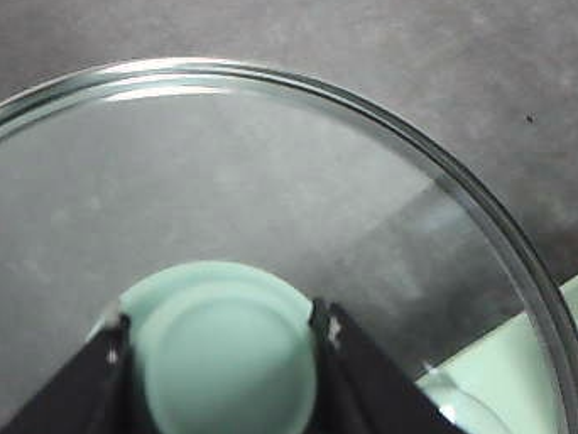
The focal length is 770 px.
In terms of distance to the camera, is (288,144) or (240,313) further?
(288,144)

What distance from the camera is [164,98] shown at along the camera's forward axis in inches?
6.86

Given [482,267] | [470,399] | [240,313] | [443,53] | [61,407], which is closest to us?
[61,407]

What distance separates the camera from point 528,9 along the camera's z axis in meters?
0.49

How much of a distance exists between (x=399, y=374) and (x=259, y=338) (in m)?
0.02

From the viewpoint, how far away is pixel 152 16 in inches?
17.63

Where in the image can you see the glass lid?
(178,306)

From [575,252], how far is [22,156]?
301 mm

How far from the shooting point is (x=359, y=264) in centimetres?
40.8

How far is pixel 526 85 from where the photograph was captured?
46.9cm

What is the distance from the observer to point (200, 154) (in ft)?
1.37

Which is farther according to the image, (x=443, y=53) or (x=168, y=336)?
(x=443, y=53)

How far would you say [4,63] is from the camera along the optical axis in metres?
0.42

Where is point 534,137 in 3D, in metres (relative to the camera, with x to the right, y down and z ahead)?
(0.142, -0.047, 0.457)

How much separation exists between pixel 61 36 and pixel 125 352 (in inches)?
14.35

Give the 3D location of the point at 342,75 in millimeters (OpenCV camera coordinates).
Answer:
(32, -84, 454)

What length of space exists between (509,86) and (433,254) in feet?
0.41

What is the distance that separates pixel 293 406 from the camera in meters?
0.11
